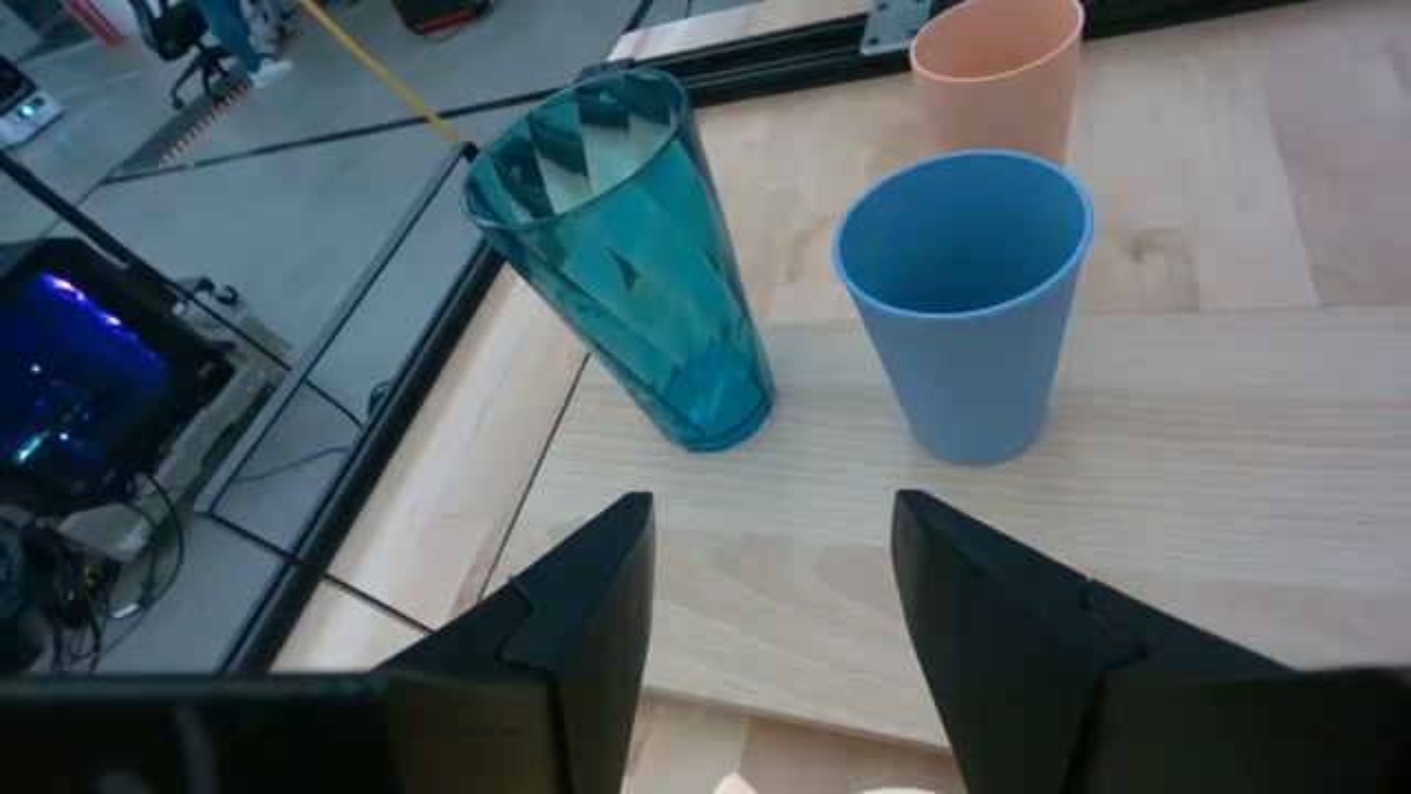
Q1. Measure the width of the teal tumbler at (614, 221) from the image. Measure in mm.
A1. 75 millimeters

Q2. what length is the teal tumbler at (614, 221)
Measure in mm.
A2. 152 millimeters

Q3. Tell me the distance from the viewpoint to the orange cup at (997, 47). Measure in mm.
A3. 370 millimeters

